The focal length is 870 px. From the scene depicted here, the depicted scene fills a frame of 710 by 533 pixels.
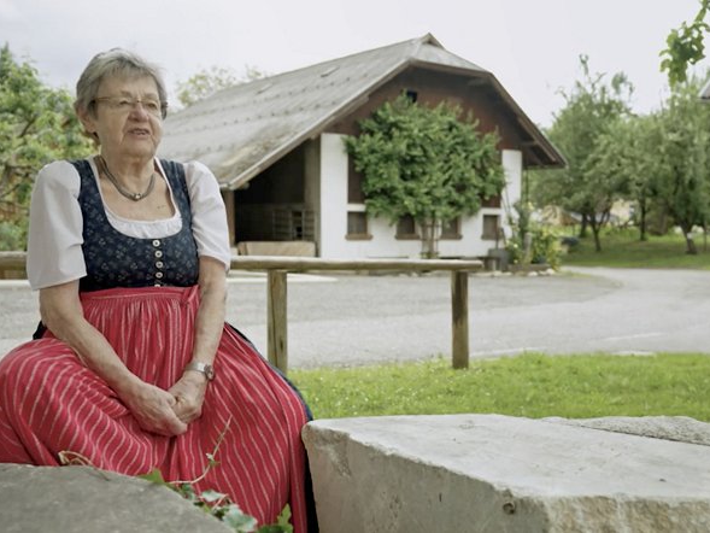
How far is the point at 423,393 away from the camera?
523 cm

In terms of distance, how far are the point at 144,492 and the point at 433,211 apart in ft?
63.2

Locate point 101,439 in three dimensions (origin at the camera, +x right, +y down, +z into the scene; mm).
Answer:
(-612, 418, 2095)

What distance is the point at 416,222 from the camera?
69.2 feet

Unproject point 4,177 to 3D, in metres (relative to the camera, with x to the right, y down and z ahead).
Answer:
(-5.49, -1.39, 13.55)

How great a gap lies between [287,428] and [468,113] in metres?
20.3

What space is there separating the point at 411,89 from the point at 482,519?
64.7 ft

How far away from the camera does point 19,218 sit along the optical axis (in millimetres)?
14164

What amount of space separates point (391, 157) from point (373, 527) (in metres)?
18.1

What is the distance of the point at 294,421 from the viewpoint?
2.34m

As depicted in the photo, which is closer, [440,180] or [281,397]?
[281,397]

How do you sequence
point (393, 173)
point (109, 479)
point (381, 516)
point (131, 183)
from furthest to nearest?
point (393, 173) > point (131, 183) > point (381, 516) > point (109, 479)

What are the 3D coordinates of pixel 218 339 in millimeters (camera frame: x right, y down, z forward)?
(-382, 205, 2433)

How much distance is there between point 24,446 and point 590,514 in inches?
50.9

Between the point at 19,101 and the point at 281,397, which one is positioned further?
the point at 19,101

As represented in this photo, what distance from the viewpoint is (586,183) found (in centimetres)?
3508

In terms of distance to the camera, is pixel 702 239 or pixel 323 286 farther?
pixel 702 239

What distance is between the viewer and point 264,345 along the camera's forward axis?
8382 mm

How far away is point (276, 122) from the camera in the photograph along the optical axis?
2073 centimetres

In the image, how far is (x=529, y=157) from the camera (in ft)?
78.4

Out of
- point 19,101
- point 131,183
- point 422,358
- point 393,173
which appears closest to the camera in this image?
point 131,183

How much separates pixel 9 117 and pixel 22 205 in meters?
1.38

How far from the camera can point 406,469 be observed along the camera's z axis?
1984 mm
